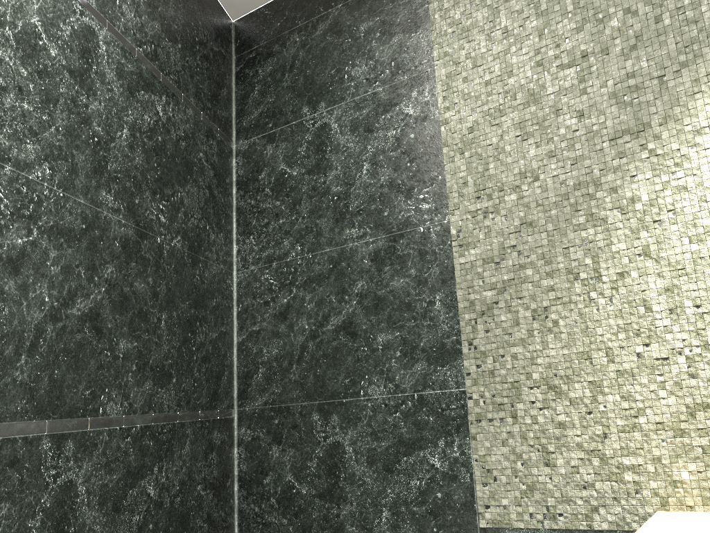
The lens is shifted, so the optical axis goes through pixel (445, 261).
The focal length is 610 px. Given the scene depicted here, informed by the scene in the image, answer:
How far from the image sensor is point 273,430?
89.3 inches

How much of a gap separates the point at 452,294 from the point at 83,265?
1038 mm

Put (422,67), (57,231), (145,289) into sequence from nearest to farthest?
(57,231)
(145,289)
(422,67)

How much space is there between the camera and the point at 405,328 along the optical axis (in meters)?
2.03

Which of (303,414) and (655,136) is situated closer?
(655,136)

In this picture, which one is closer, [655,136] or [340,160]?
[655,136]

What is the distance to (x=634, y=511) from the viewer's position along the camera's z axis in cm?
158

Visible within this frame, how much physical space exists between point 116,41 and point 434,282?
1202 mm

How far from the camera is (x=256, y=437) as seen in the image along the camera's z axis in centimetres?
231

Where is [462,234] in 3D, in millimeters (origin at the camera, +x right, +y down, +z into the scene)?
(53, -88, 1971)

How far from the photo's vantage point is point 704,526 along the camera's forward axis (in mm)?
1353

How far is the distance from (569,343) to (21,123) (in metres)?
1.47

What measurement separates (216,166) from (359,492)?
4.50 ft

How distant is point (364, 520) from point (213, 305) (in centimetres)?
96

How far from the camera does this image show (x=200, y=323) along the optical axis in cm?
216

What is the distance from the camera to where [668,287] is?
5.30ft

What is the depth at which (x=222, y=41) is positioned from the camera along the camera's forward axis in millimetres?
2621

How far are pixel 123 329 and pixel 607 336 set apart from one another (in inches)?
53.3

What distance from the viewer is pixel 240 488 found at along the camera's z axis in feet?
7.58

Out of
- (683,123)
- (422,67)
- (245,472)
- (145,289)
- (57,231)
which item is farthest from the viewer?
(245,472)

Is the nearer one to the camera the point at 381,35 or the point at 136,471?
the point at 136,471

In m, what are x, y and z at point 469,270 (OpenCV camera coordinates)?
(0.08, 0.03, 1.94)

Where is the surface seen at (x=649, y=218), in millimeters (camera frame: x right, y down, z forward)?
(561, -120, 1670)
